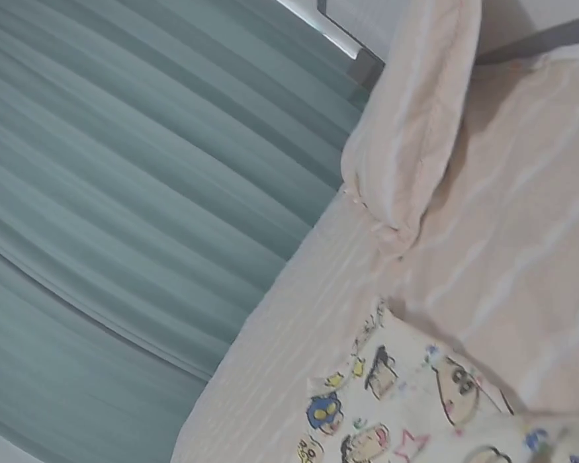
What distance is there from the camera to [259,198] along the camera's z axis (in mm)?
1645

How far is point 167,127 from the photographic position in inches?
62.78

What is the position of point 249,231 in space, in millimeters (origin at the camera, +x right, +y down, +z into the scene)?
(-187, 0, 1675)

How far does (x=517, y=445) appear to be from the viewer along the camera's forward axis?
0.114 meters

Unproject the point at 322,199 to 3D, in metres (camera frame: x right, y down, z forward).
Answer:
(0.151, -0.151, 1.637)

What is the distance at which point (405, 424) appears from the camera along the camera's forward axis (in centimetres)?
22.4

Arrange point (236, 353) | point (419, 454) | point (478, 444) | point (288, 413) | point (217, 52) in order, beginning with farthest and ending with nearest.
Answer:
point (217, 52), point (236, 353), point (288, 413), point (419, 454), point (478, 444)

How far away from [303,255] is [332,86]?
85.4 centimetres

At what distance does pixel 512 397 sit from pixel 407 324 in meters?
0.147

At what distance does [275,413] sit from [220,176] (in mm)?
1278

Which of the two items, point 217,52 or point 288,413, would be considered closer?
point 288,413

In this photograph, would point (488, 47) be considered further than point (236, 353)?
No

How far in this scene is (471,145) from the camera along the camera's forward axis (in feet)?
1.397

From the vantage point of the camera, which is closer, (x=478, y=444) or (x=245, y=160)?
(x=478, y=444)

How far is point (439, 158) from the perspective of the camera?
0.422 meters

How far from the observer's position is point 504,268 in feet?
0.761

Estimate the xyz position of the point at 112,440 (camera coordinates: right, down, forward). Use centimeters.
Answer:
(-124.3, 125.4, 197.0)

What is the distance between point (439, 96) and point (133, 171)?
5.026 feet

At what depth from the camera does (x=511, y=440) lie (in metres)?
0.118

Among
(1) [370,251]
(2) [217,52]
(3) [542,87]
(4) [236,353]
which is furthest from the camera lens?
(2) [217,52]

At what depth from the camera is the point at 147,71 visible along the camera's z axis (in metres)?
1.536

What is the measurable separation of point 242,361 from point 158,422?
1.323 meters

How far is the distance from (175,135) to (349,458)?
62.56 inches
